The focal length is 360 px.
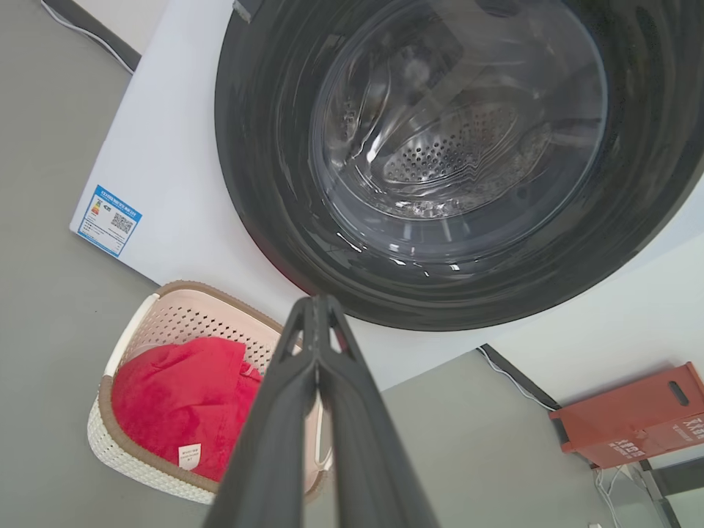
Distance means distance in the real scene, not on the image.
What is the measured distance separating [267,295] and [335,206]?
0.640 ft

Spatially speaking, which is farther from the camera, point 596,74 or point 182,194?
point 182,194

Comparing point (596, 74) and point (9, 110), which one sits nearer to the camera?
point (596, 74)

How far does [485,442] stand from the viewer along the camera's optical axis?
100.1 centimetres

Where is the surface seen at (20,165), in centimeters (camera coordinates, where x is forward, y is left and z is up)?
(51.0, 53.9, 16.0)

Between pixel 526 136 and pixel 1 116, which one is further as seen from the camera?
pixel 1 116

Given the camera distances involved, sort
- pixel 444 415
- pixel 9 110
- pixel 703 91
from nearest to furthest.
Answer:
pixel 703 91, pixel 9 110, pixel 444 415

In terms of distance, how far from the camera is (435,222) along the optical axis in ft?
1.524

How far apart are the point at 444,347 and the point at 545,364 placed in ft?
2.693

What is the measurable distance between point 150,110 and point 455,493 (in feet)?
3.050

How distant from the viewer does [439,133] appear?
402 millimetres

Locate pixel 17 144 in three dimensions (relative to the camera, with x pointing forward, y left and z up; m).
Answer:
(0.524, 0.562, 0.202)

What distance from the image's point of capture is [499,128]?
0.390m

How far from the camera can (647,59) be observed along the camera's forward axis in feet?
0.981

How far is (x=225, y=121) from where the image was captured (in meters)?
0.350

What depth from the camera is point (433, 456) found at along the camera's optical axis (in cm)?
82.6

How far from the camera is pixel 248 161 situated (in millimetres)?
377

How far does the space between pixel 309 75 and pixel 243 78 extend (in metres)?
0.066

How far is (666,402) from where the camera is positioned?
3.722ft

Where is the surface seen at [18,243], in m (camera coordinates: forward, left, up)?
(0.451, 0.475, 0.028)

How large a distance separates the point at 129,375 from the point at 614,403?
4.715ft

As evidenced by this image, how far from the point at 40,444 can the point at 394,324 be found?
17.51 inches

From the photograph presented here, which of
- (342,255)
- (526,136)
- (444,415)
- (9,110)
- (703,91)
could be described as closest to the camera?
(703,91)
